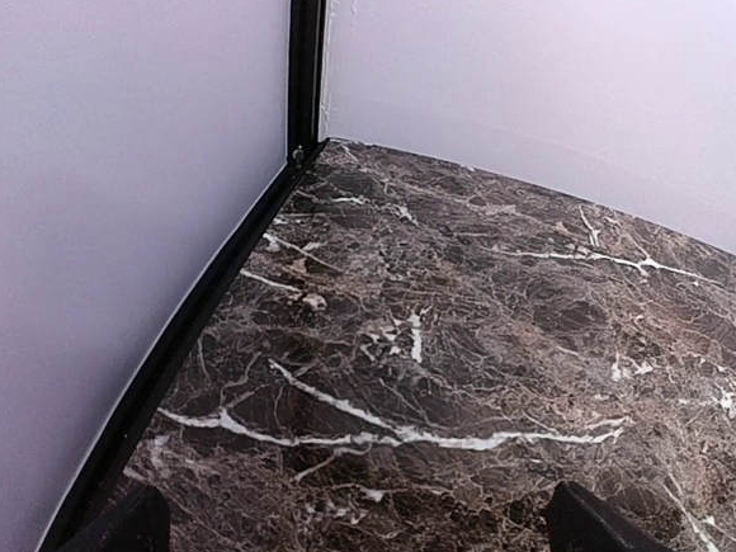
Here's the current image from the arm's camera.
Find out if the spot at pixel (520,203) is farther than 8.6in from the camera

Yep.

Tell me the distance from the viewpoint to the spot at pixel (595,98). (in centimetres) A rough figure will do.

Around 39cm.

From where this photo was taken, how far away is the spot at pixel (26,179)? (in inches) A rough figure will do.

Around 6in.

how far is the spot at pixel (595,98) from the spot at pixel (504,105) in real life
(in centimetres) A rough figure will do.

Around 10cm.

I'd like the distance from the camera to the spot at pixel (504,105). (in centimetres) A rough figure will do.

Around 43cm.

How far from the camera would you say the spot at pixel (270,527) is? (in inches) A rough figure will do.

Around 7in.

